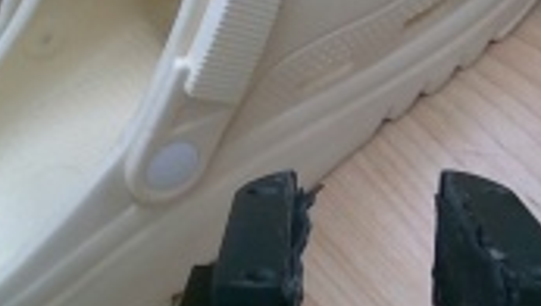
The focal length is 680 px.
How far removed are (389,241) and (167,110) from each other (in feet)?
0.269

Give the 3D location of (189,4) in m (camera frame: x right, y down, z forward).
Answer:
(-0.019, -0.035, 0.165)

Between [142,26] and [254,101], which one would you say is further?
[142,26]

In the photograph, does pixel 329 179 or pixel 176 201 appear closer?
pixel 176 201

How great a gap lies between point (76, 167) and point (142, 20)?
0.184 feet

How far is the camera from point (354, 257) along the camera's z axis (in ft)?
0.687

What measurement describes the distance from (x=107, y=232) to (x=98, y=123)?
5.9 centimetres

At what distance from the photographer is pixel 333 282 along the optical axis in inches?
8.17

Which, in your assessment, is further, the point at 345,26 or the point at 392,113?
the point at 392,113

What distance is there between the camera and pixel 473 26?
21.9 centimetres

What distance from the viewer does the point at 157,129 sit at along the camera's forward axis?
0.172 meters

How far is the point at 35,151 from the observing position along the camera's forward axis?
9.15 inches

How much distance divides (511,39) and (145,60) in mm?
127

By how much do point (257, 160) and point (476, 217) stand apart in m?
0.121

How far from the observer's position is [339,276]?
20.8 cm

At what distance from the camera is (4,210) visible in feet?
0.732

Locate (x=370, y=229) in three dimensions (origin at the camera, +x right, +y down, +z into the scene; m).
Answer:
(0.032, 0.024, 0.212)

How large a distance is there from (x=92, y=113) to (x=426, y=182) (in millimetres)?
115

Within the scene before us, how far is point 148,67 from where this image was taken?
243mm

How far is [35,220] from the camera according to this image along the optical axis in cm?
21.8

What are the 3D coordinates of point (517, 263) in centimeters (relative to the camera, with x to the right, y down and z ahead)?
(2.8, 1.3, 7.6)
